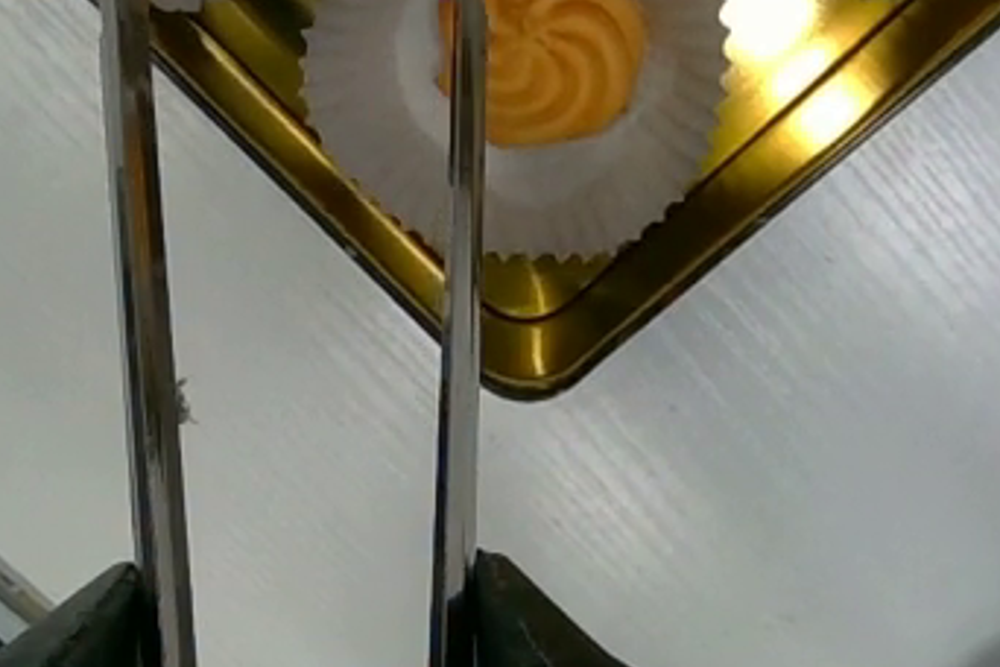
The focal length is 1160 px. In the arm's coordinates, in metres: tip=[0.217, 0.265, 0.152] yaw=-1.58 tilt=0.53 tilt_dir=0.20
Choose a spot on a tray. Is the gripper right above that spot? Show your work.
Tray: pixel (823, 57)
Where the gripper would land: (394, 322)
Error right in the image ≈ 0.085 m
Error up in the image ≈ 0.059 m
Image right, in the arm's axes = (cos(yaw), sin(yaw)) = (cos(-1.58), sin(-1.58)) = (-0.009, -1.000)
Image up, in the arm's axes = (-sin(yaw), cos(yaw)) = (1.000, -0.009)
Move = error right * image right + error up * image up = 0.085 * (-0.009, -1.000) + 0.059 * (1.000, -0.009) = (0.058, -0.086) m
New position = tip + move = (0.217, 0.265) + (0.058, -0.086) = (0.275, 0.179) m
Length of the move = sqrt(0.058^2 + (-0.086)^2) = 0.104 m
Lined up (within 0.02 m)? 0.104 >= 0.02, so no
